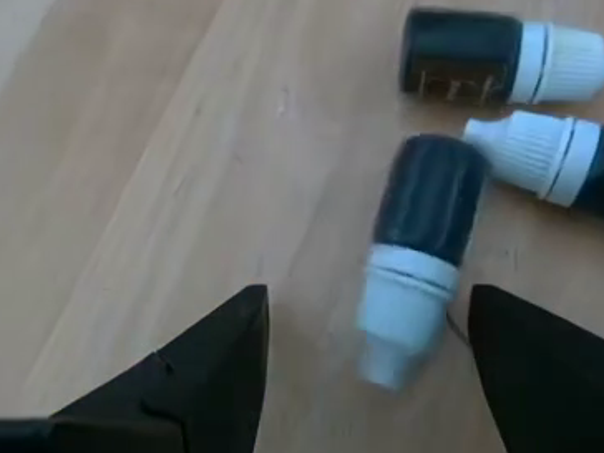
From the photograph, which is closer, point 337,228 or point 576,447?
point 576,447

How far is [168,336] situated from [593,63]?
4.19 inches

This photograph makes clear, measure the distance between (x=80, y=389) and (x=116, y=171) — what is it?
0.050 meters

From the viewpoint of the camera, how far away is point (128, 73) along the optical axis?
0.459 ft

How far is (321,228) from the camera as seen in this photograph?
0.121m

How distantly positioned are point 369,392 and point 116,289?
60mm

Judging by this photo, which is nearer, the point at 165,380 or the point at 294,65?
the point at 165,380

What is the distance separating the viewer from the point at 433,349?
110 millimetres

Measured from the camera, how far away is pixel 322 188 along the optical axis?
123mm

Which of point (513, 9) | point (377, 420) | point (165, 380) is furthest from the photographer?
point (513, 9)

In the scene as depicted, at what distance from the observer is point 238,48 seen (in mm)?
137

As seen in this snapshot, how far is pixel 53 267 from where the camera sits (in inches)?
4.99

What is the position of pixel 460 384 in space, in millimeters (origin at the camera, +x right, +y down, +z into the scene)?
(32, 31, 107)

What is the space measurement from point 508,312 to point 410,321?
0.017 meters

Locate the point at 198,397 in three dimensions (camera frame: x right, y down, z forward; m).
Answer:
(-0.012, 0.020, 0.065)

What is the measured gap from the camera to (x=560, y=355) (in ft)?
0.240

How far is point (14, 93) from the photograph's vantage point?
14.3 centimetres

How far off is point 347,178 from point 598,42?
60mm

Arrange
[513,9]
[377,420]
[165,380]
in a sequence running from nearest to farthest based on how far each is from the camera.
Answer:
[165,380], [377,420], [513,9]

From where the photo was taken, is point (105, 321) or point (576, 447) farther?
point (105, 321)

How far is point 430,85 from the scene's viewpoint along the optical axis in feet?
0.374

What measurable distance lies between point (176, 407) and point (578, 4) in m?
0.129

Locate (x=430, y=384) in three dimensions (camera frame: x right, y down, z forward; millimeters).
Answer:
(26, 32, 108)
